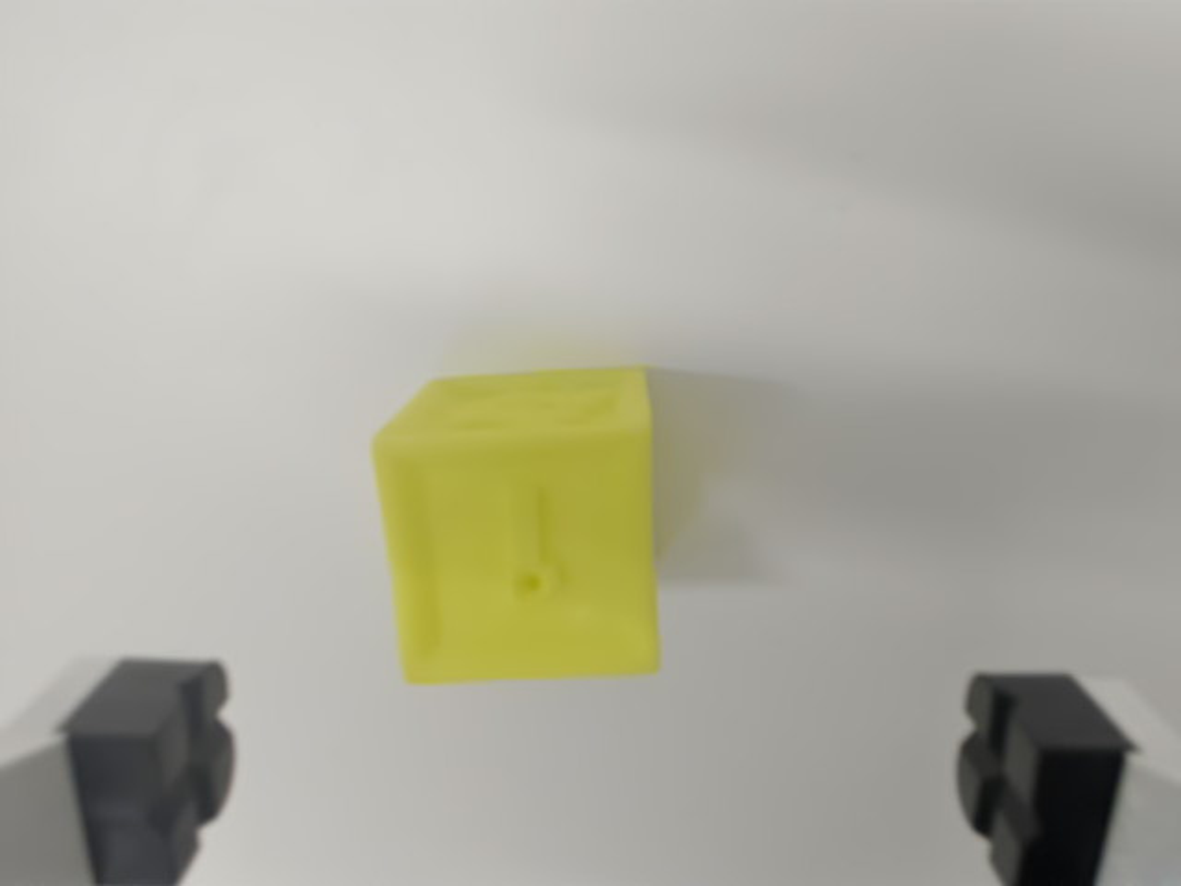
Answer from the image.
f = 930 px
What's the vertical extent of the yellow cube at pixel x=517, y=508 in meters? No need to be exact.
0.05 m.

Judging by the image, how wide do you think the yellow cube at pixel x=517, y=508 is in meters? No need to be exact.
0.05 m.

